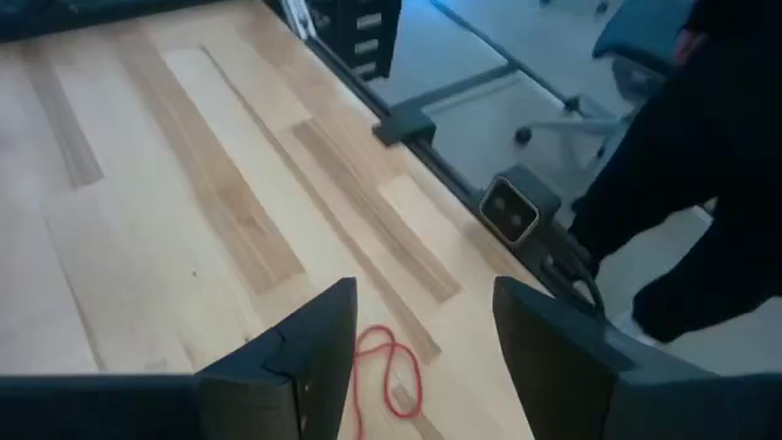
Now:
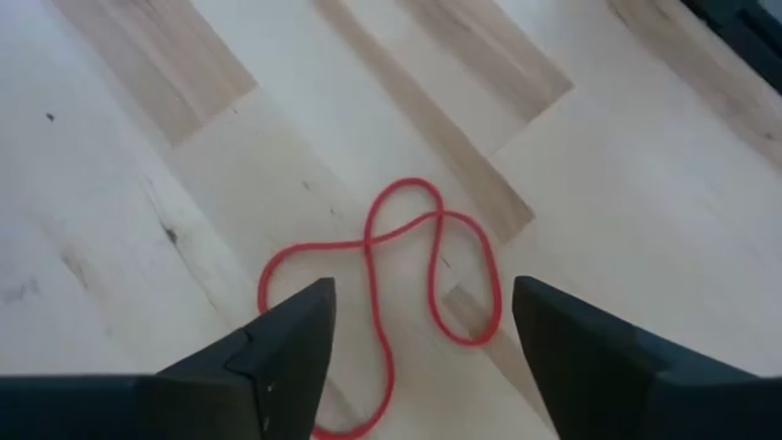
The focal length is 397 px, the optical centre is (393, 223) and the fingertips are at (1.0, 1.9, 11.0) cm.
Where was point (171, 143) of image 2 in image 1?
[257, 293]
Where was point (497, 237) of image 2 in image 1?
[422, 361]
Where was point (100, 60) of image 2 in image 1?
[226, 249]
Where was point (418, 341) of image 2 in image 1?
[376, 414]
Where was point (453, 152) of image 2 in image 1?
[402, 315]
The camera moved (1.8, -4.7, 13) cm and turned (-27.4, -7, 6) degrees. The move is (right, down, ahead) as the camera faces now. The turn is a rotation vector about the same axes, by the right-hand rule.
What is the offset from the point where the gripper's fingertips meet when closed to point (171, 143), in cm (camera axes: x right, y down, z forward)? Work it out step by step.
Match in image 1: (257, 293)
Lens distortion: small
With the camera's turn undone = (257, 293) rotated by (27.4, 7, -6) degrees = (305, 111)
Parallax in x = 305 - 171 = 134 px
Pixels from centre = 305 - 393 = -88 px
Depth = (focal length * move right - pixels from centre * move ahead) / parallax = (397 * 1.8 - (-88) * 13) / 134 = (714.6 - (-1144)) / 134 = 1858.6 / 134 = 13.9 cm
Right of the camera = (x - centre x) * depth / focal length = (171 - 393) * 13.9 / 397 = -7.8 cm
Down from the camera = (y - centre y) * depth / focal length = (143 - 223) * 13.9 / 397 = -2.8 cm
From the fingertips = (right, down, depth) - fingertips = (-7.8, -2.8, 13.9) - (1.0, 1.9, 11.0) = (-8.8, -4.7, 2.9) cm
Would the fingertips close on that exact spot? no
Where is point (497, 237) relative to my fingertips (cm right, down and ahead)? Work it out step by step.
Match in image 1: (422, 361)
Lens distortion: small
With the camera's turn undone = (422, 361) rotated by (27.4, 7, -6) degrees = (474, 160)
Parallax in y = 160 - 237 = -77 px
Pixels from centre = 160 - 223 = -63 px
Depth = (focal length * move down - pixels from centre * move ahead) / parallax = (397 * (-4.7) - (-63) * 13) / (-77) = (-1865.9 - (-819)) / (-77) = -1046.9 / (-77) = 13.6 cm
Right of the camera = (x - centre x) * depth / focal length = (497 - 393) * 13.6 / 397 = 3.6 cm
Down from the camera = (y - centre y) * depth / focal length = (237 - 223) * 13.6 / 397 = 0.5 cm
From the fingertips = (right, down, depth) - fingertips = (3.6, 0.5, 13.6) - (1.0, 1.9, 11.0) = (2.6, -1.4, 2.6) cm
Would the fingertips close on that exact spot? no
